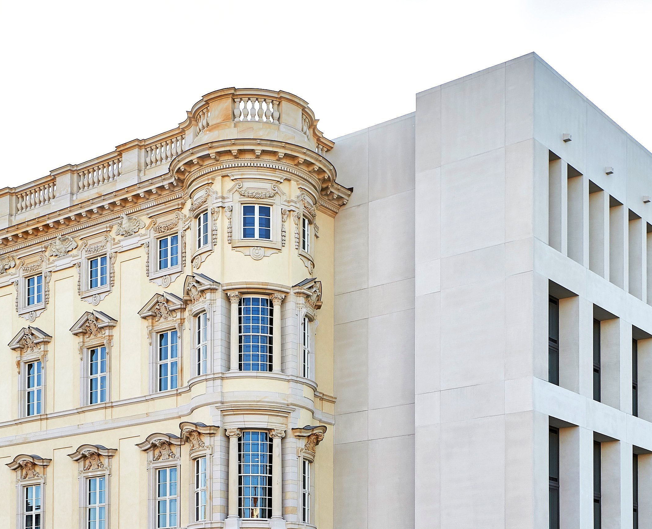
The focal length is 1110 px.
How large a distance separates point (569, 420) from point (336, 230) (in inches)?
428

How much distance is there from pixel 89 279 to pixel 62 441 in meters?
5.86

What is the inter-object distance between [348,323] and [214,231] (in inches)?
234

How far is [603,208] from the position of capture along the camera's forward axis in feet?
125

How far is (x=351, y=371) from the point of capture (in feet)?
124

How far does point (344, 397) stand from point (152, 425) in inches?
257

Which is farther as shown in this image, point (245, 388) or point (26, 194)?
point (26, 194)

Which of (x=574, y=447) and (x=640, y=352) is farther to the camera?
(x=640, y=352)

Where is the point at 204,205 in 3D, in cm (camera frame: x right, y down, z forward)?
(-397, -193, 3631)

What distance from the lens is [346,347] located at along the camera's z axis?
3822 cm

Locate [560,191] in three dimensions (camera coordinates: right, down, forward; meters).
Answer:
(7.49, -2.33, 35.44)

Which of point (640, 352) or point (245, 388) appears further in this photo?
point (640, 352)

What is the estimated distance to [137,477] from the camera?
3669 centimetres

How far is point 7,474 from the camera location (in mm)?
40282

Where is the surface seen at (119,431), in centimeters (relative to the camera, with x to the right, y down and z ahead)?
(-700, 564, 3753)

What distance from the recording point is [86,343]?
3938cm

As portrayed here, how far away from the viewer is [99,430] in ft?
125

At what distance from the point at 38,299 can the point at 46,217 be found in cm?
316

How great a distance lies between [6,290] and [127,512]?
1116cm

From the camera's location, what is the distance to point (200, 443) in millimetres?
34218

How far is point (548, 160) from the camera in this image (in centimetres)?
3544
